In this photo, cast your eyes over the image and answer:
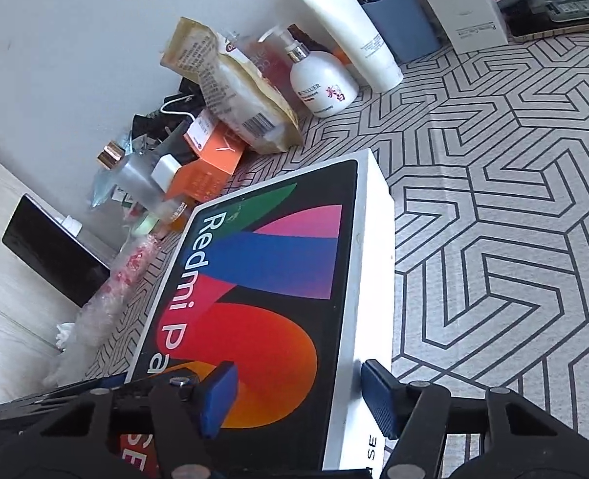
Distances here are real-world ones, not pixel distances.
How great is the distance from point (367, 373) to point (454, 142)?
249mm

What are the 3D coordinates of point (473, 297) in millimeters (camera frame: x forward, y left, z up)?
(192, -104, -31)

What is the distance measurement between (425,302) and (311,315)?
0.288 feet

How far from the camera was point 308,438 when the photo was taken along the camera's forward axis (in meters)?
0.116

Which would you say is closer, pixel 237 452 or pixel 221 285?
pixel 237 452

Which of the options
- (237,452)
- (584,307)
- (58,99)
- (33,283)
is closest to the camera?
(237,452)

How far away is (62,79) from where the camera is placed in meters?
0.590

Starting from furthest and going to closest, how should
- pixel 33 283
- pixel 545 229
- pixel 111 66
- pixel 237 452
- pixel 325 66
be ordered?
pixel 111 66
pixel 33 283
pixel 325 66
pixel 545 229
pixel 237 452

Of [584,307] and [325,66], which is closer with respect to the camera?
[584,307]

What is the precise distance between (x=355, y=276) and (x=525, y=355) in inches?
4.03

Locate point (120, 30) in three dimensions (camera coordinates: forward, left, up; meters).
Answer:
(0.515, 0.302, 0.380)

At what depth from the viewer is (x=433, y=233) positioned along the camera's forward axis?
0.238 meters

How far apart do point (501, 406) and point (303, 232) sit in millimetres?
139

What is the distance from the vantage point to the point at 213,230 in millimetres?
241

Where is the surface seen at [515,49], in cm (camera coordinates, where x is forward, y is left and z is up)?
(36.0, -28.0, 25.6)

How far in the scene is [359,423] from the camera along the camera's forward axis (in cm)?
12.0

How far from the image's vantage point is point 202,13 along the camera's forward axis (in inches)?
18.94

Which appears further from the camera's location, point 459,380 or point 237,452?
point 459,380

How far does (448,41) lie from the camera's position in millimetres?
397

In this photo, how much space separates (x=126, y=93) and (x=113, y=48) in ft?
0.310

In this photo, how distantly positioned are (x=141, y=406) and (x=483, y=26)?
1.484ft

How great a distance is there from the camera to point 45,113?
64.9 centimetres

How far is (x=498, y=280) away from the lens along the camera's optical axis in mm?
192
